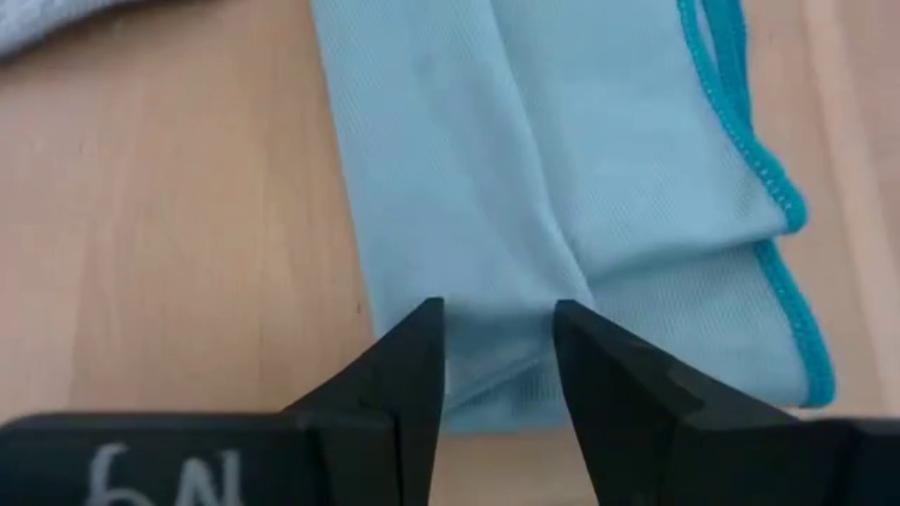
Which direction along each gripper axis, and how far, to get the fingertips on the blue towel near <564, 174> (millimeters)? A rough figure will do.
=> 21 millimeters right; 32 millimeters up; 28 millimeters forward
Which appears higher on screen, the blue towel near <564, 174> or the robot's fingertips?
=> the blue towel near <564, 174>
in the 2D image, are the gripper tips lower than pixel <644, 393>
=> no
